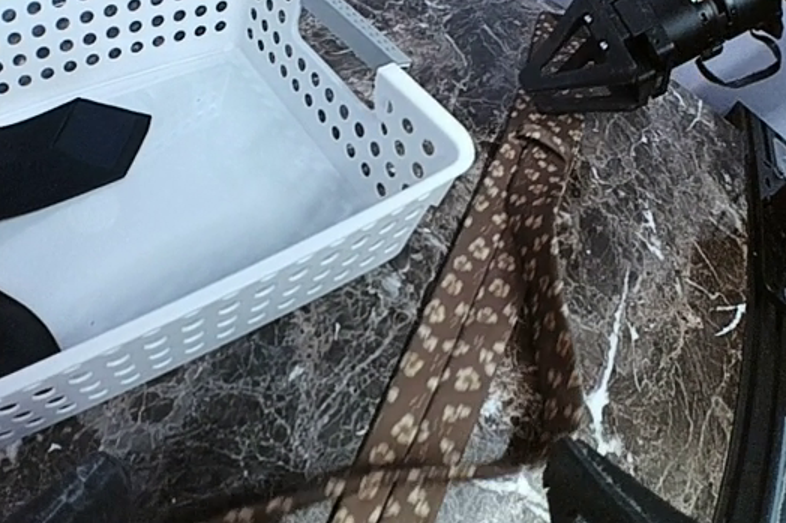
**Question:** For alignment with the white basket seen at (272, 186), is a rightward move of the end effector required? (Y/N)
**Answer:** N

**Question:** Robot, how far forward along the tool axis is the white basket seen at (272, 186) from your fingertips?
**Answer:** 7.8 inches

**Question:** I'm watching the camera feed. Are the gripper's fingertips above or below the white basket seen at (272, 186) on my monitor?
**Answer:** below

